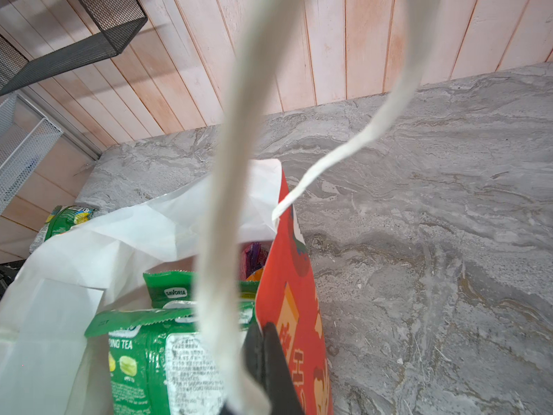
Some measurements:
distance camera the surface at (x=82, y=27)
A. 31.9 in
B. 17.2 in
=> B. 17.2 in
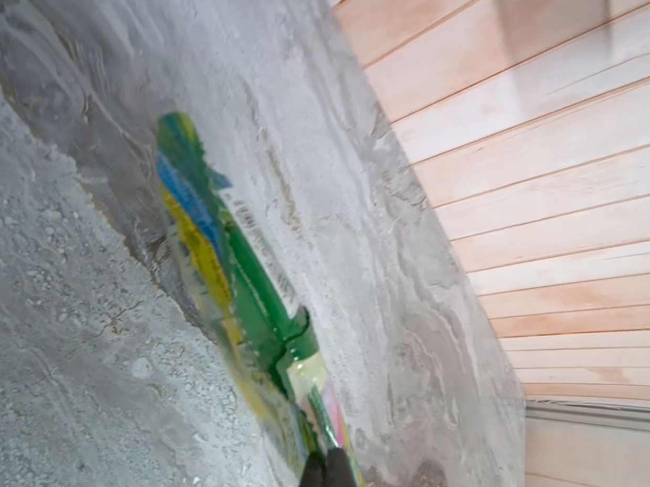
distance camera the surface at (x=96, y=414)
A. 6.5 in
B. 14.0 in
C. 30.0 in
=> A. 6.5 in
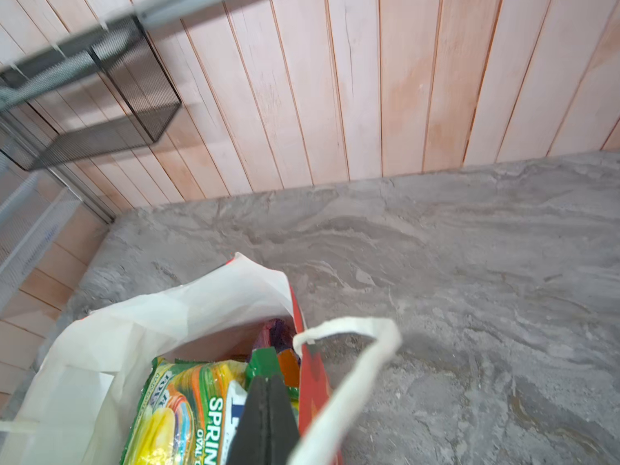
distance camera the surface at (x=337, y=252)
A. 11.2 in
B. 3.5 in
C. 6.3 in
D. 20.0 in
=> D. 20.0 in
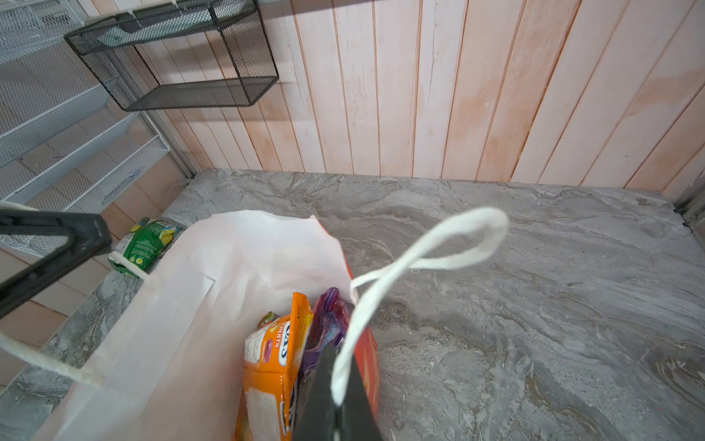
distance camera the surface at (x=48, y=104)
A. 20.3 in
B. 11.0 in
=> A. 20.3 in
